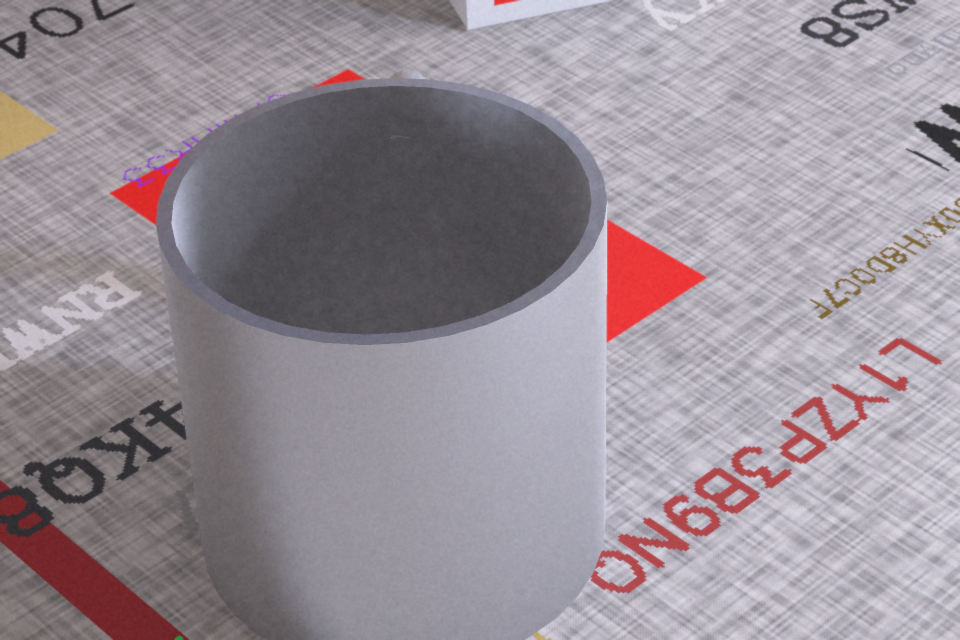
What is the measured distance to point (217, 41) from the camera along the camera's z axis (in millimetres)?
666

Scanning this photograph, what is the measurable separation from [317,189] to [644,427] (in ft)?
0.31

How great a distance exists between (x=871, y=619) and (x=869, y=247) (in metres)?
0.13

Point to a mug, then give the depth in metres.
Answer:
(392, 428), 0.436 metres

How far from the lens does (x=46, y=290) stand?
0.58 metres

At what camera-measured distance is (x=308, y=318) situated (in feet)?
1.71

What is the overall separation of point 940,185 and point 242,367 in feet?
0.77

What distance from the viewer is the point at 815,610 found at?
1.600 ft

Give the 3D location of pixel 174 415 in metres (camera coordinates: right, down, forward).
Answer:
(-0.070, 0.022, 0.541)

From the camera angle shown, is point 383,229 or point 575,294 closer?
point 575,294

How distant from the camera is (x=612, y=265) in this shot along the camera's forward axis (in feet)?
1.90

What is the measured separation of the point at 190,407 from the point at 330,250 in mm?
62

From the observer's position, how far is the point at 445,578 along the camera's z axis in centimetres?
46.3

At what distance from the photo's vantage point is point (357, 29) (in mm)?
669

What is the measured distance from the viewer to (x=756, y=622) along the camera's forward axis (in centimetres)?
48.5

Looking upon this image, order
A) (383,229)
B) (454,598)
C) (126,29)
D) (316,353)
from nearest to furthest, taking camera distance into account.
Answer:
1. (316,353)
2. (454,598)
3. (383,229)
4. (126,29)

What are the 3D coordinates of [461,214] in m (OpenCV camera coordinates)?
(-0.004, -0.023, 0.506)

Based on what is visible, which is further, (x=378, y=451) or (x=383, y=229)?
(x=383, y=229)
